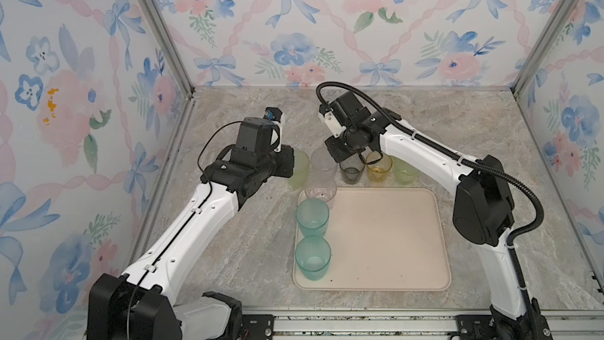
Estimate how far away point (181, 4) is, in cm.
102.6
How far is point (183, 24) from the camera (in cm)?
107.5
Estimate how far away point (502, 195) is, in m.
0.571
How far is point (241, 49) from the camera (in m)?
1.158
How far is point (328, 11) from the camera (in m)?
1.058
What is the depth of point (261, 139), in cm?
63.6
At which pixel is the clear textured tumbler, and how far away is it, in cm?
(323, 187), 95.6 cm
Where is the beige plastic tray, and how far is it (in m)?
(393, 240), 0.890 m
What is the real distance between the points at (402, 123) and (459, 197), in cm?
18.1
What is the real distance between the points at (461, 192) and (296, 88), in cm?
83.2
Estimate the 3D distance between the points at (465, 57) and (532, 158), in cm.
39.3
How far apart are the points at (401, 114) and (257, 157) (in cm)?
68.1
